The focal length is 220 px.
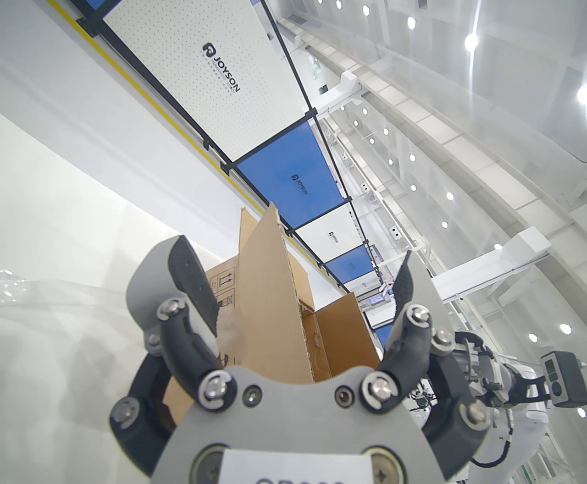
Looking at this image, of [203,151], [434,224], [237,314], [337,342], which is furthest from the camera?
[434,224]

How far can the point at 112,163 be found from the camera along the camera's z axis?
1100mm

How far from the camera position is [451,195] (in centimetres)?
738.8

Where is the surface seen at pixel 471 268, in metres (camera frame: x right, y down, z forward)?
(4.822, 0.736, 5.984)

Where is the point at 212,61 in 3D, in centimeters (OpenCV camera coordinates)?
(-70.2, -144.8, 167.3)

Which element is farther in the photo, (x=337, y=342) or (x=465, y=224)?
(x=465, y=224)

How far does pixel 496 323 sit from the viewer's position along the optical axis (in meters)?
6.893

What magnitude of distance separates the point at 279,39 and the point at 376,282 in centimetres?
535.2

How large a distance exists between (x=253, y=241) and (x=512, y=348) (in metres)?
9.791

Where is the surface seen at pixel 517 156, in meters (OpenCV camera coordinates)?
(6.042, -2.404, 5.643)

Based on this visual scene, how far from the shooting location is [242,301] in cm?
27.4

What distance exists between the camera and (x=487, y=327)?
688.7cm

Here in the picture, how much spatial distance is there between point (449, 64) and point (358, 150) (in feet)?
13.111

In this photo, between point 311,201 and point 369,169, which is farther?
point 369,169

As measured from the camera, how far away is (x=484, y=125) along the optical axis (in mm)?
5977

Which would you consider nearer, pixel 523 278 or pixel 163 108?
pixel 163 108

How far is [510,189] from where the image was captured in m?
5.857

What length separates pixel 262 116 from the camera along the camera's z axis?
2.078m

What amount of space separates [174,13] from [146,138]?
92.3 cm

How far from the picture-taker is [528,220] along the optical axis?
539.8 centimetres

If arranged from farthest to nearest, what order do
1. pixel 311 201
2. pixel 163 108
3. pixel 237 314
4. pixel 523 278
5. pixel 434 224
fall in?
1. pixel 434 224
2. pixel 523 278
3. pixel 311 201
4. pixel 163 108
5. pixel 237 314

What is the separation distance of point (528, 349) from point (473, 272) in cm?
350.8

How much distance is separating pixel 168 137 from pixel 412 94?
8729mm
